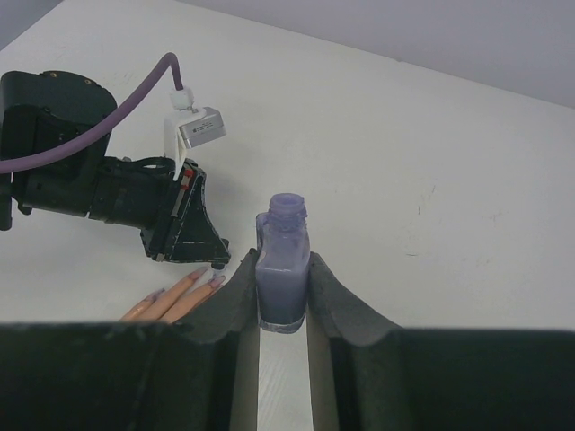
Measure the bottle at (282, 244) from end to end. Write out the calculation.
True size ≈ 5.2 cm
Edges: (281, 333), (284, 193)
Size in the image = √((284 - 281)² + (333 - 193)²) = 140 px
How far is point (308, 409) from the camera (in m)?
0.366
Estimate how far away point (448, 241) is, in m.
0.456
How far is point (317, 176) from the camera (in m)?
0.509
